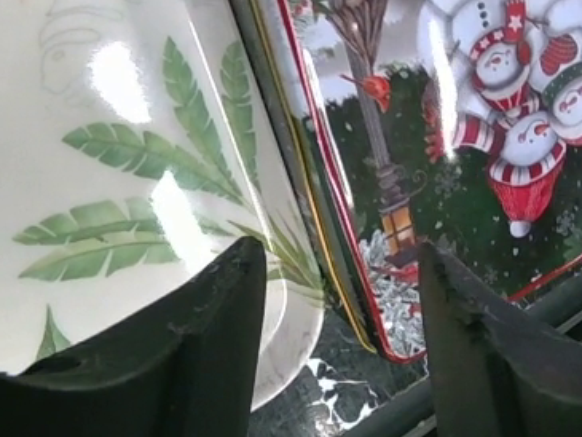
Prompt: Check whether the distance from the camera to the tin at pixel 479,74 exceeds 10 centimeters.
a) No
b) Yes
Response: b)

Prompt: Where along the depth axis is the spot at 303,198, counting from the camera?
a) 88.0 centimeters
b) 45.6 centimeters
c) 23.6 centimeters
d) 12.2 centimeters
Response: c)

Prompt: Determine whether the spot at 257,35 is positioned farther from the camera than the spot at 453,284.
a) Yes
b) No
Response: a)

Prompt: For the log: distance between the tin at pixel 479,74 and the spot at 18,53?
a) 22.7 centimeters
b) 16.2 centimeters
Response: b)

